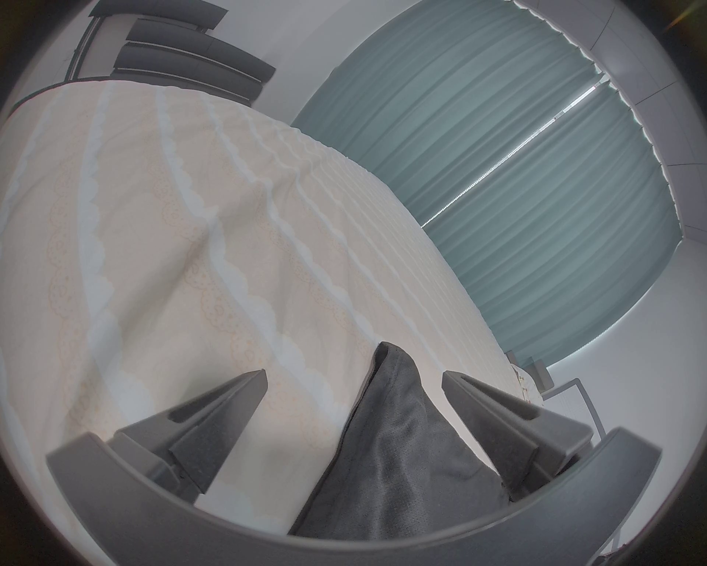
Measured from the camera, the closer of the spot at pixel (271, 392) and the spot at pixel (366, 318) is the spot at pixel (271, 392).
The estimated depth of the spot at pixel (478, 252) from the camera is 1.234 m.
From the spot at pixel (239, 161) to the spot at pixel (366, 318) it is 0.217 m.
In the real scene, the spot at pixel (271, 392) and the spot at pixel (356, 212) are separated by 0.318 m, point to point.
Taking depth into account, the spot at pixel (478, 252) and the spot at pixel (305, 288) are 1.468 m apart.
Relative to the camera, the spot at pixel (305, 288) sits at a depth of 0.144 m.
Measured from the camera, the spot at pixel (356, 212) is 0.339 m away.
